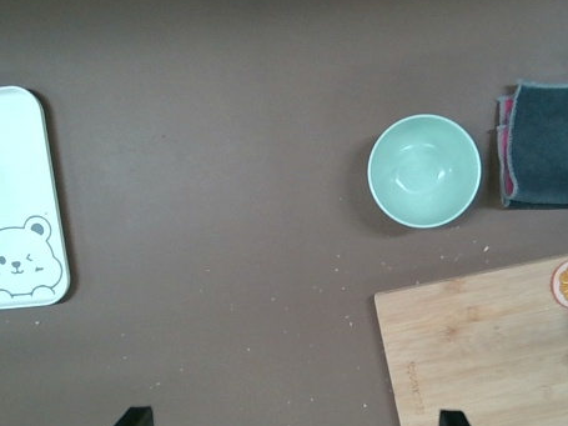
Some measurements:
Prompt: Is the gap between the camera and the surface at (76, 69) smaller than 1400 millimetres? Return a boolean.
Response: True

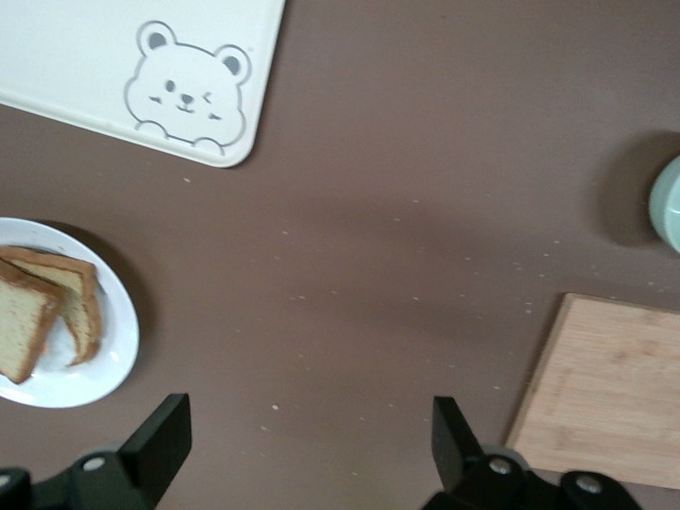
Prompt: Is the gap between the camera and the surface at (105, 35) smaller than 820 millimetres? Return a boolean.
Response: True

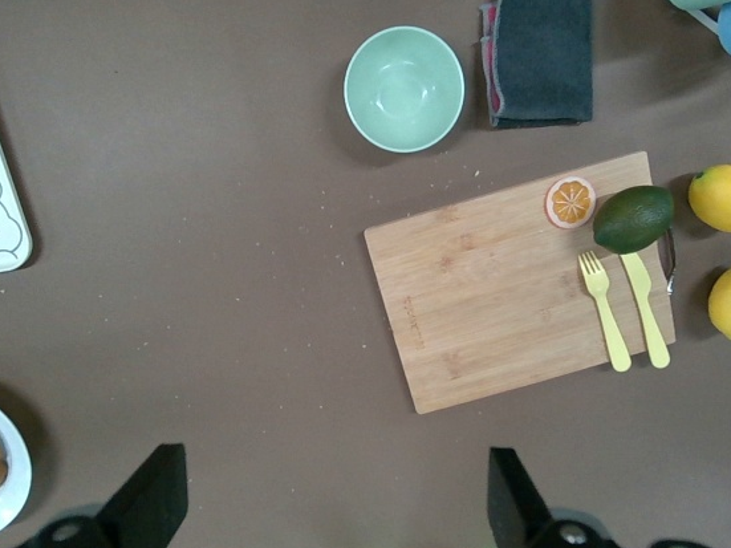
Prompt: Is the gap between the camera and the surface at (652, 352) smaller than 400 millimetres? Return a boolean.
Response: False

